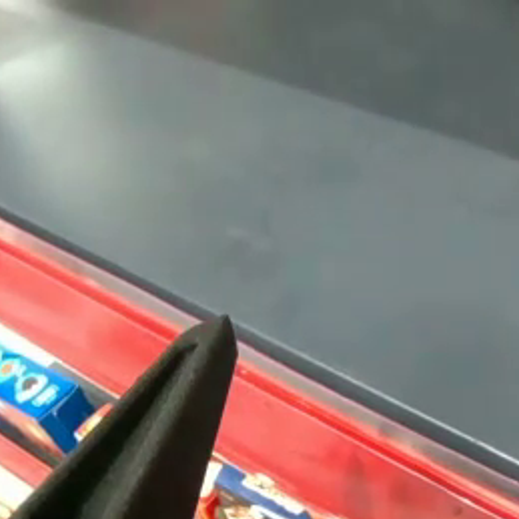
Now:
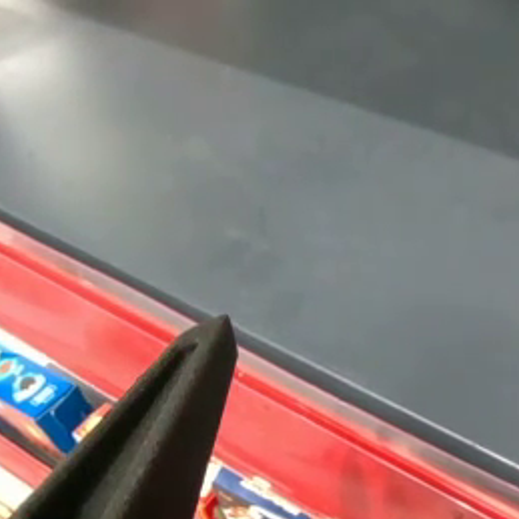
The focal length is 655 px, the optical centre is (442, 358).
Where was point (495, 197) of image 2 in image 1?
[495, 197]
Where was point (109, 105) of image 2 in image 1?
[112, 106]
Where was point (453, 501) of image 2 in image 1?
[455, 497]
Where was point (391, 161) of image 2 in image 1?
[392, 162]
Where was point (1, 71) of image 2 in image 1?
[5, 73]
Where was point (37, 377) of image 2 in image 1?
[39, 378]
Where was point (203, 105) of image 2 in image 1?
[205, 106]
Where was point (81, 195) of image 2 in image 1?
[85, 195]
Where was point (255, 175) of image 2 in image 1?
[257, 176]
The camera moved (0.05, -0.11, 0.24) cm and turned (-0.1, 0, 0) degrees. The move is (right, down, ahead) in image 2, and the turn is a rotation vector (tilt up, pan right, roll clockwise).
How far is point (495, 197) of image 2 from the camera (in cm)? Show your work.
Match in image 1: (495, 197)
Lens distortion: small
Corrected for the turn = (495, 197) rotated by (0.1, 0, 0) degrees = (495, 196)
Shift in y = 196 - 197 = -1 px, too small to triangulate
Depth ≈ 25.5 cm
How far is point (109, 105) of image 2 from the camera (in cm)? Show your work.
Match in image 1: (112, 106)
Lens distortion: small
Corrected for the turn = (112, 106) rotated by (0.1, 0, 0) degrees = (112, 105)
Shift in x = 112 - 109 = 3 px, too small to triangulate
Depth ≈ 29.5 cm
